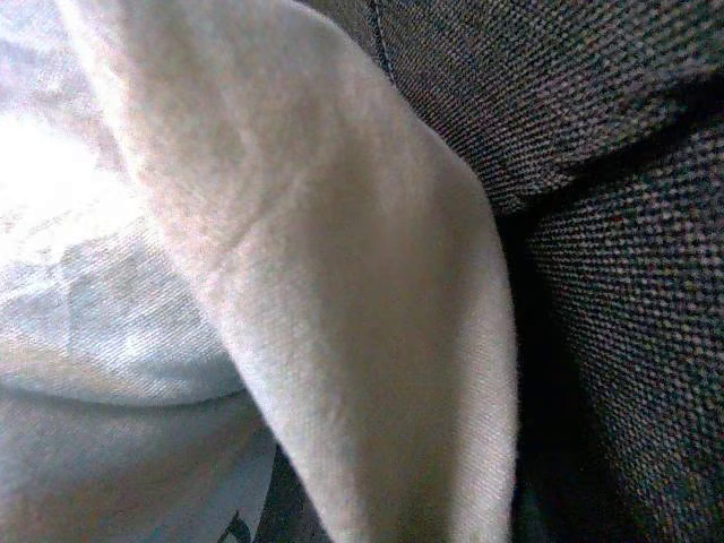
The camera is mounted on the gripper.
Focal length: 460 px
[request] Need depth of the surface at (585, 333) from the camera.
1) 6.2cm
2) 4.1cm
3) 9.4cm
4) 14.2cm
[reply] 1)
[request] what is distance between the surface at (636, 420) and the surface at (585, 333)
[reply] 1.2cm
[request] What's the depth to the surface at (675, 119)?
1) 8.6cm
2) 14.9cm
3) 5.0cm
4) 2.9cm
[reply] 3)
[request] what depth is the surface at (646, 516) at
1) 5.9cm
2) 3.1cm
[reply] 1)
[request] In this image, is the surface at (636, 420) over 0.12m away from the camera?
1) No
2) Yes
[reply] 1)
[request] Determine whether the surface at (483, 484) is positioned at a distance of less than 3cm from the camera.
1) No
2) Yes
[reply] 1)
